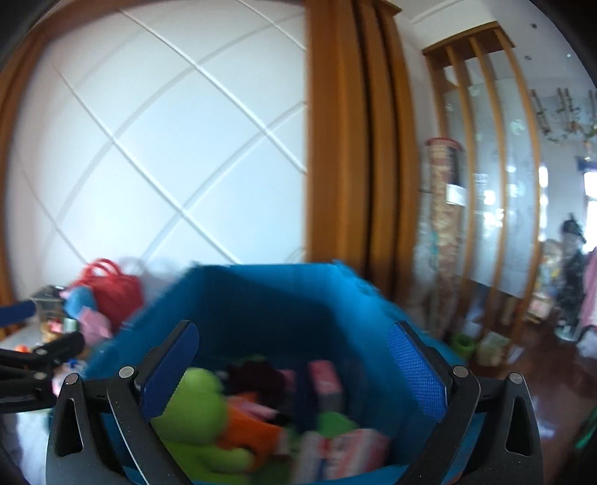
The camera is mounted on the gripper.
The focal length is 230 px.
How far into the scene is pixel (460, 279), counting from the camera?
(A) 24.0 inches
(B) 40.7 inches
(B) 40.7 inches
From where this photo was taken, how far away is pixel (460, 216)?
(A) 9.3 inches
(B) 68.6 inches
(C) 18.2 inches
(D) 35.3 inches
(D) 35.3 inches
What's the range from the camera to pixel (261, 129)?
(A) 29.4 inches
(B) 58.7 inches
(A) 29.4 inches
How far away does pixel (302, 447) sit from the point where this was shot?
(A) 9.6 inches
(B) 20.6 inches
(A) 9.6 inches
